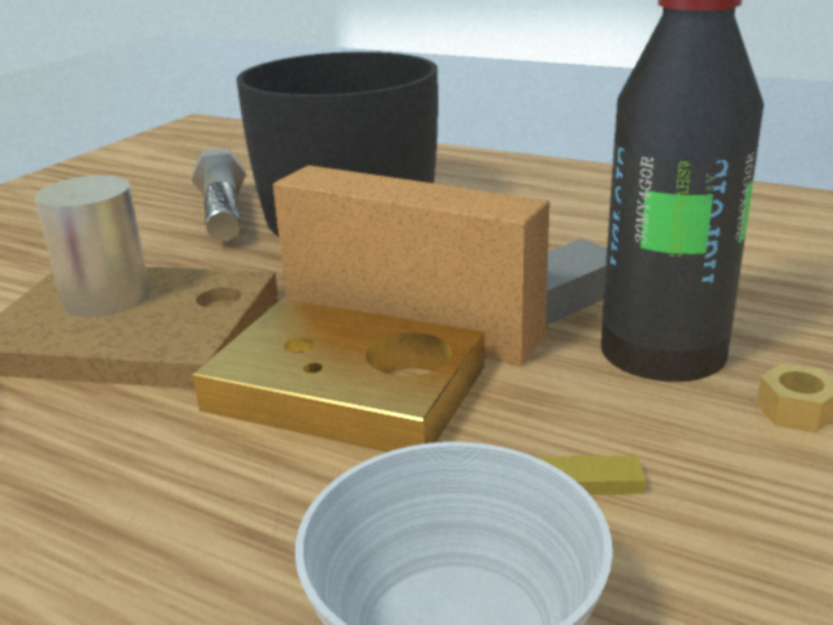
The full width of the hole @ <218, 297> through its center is 22 mm.
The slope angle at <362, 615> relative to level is 61°.
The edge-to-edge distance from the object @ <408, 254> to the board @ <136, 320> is 11 mm.
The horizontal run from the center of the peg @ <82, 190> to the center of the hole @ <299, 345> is 121 mm.
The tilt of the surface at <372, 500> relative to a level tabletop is 69°.
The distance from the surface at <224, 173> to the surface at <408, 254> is 219 mm.
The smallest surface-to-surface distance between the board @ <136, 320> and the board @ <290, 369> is 5 mm.
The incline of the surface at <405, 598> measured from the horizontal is 0°.
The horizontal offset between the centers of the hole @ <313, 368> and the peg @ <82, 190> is 138 mm.
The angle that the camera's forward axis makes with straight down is 63°.
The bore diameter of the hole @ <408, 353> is 35 mm.
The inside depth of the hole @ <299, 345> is 7 mm.
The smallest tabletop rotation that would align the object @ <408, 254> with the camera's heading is 60°.
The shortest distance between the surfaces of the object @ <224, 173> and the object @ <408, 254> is 76 mm.
